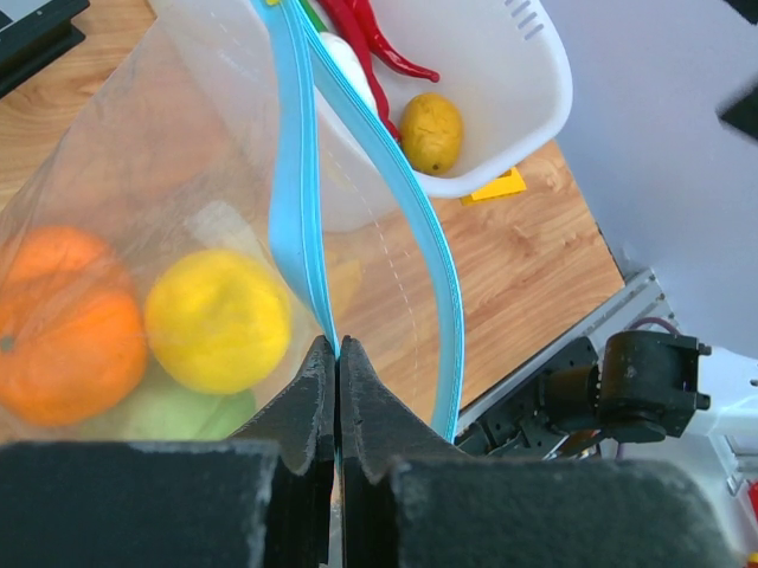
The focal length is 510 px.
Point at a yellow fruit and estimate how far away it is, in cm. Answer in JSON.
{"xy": [431, 133], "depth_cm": 48.2}
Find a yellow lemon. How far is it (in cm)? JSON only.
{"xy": [217, 320], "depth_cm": 24.2}
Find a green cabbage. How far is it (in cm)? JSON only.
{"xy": [175, 414], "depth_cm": 25.3}
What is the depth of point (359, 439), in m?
0.078
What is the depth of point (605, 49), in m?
0.655
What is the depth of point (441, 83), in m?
0.519
